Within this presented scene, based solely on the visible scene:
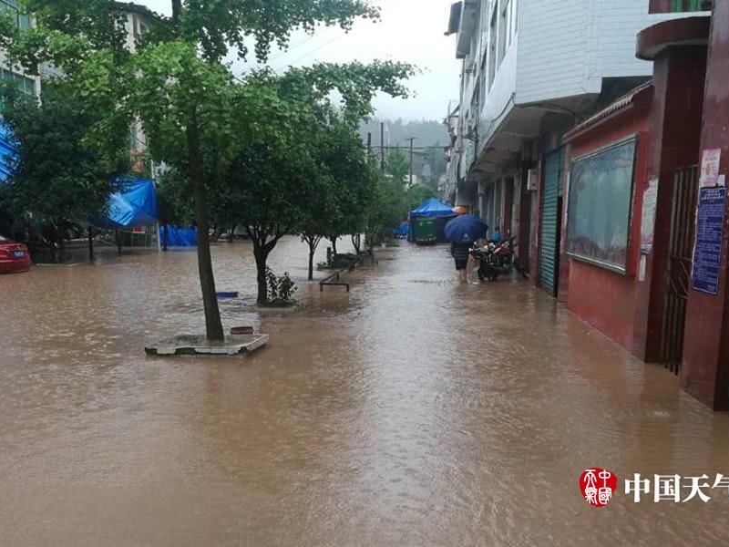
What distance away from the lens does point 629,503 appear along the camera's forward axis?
3964 mm

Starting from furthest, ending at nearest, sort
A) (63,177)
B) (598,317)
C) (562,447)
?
(63,177)
(598,317)
(562,447)

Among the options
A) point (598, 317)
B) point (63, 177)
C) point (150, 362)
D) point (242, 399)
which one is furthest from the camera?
point (63, 177)

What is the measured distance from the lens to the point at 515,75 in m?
12.1

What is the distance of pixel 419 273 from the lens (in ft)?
67.3

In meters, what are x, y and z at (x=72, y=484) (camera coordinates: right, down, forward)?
(-1.98, 1.43, 4.19)

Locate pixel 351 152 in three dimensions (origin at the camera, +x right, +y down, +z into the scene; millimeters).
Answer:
(-273, -2470, 12739)

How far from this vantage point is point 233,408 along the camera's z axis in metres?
5.90

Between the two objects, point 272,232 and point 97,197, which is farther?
point 97,197

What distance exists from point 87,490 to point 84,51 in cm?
575

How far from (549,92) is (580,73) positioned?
25.0 inches

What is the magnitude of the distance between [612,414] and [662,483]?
149 cm

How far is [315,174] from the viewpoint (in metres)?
11.3

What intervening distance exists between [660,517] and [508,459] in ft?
3.75

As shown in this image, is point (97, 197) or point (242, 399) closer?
point (242, 399)

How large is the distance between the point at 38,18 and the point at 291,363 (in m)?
5.65

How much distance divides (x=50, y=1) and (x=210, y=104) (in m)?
3.24

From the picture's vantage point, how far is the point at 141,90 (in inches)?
265

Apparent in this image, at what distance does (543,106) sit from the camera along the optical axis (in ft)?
40.5

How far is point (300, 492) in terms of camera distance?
161 inches

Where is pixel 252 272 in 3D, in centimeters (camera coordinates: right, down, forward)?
(-368, -5, 2045)

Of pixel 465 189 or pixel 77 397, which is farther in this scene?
pixel 465 189

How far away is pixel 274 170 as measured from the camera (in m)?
10.9
